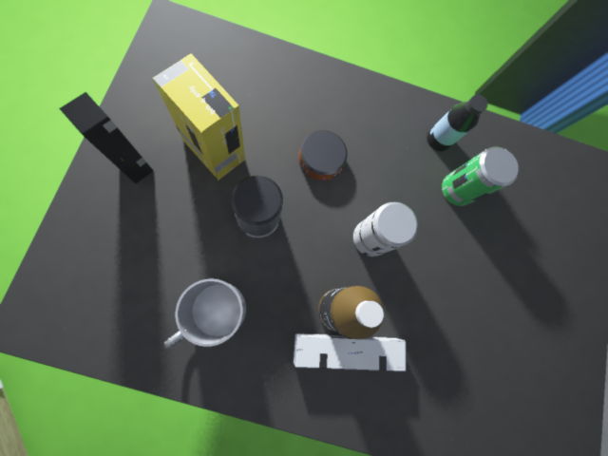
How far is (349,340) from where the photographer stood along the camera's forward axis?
52.0 cm

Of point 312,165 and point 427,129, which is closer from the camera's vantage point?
point 312,165

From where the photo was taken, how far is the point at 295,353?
0.516 metres

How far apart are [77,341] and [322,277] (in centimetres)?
39.2

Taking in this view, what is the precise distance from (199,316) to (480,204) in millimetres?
548

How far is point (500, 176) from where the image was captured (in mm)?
518

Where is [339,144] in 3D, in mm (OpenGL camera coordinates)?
(63, 147, -592)

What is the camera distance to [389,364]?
52.0 cm

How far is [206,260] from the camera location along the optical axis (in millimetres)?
557

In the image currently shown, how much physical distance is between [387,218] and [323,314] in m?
0.176

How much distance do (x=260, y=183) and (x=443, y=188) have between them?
35.7 cm

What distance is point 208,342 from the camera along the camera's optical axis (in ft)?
1.484

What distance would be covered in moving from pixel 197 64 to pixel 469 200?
49.5cm

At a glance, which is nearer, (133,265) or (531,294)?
(133,265)

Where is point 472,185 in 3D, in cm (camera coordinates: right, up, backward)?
(27.9, 7.0, -55.3)

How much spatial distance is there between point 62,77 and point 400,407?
179.3cm

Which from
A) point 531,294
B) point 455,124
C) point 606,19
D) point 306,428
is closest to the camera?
point 306,428

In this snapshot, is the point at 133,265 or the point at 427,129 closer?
the point at 133,265

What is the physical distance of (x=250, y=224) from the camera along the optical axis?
0.476m

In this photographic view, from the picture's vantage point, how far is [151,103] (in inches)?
23.73

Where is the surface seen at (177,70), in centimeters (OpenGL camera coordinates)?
(-16.5, 20.5, -43.4)

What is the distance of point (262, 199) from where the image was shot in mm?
477

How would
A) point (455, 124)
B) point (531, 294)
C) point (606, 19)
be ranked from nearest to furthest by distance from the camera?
point (455, 124) < point (531, 294) < point (606, 19)
